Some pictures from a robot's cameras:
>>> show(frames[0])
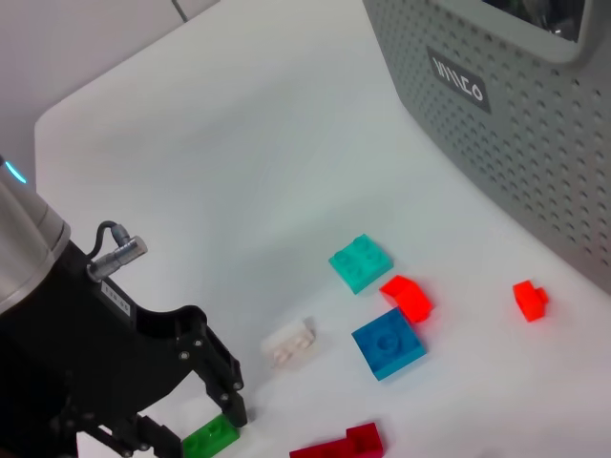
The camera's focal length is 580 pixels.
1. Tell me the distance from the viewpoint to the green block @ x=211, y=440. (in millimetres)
338
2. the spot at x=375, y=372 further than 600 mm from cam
no
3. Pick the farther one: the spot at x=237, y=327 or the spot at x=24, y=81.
spot at x=24, y=81
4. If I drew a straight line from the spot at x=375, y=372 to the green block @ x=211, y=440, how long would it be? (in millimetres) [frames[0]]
104
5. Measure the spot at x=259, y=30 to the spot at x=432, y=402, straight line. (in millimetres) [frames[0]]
484
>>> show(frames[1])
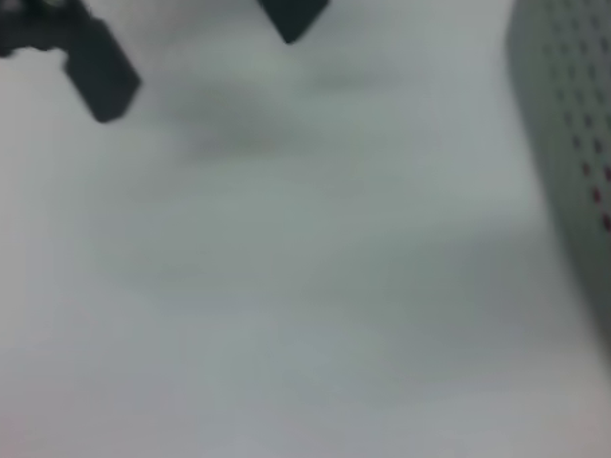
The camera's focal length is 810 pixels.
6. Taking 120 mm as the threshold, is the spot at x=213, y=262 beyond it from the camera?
yes
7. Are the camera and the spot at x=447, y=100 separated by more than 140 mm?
yes
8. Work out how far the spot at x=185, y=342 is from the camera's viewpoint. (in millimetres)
258
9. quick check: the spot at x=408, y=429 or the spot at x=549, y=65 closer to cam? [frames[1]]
spot at x=408, y=429
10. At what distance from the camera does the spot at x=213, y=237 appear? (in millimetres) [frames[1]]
281
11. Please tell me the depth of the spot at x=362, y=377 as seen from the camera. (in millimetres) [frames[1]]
253
